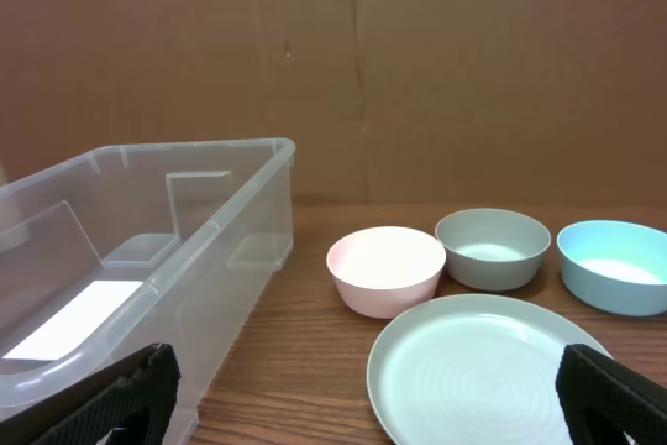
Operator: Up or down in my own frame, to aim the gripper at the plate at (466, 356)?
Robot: Down.
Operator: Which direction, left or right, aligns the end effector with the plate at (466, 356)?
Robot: Right.
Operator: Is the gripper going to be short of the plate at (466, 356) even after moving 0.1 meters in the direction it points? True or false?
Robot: True.
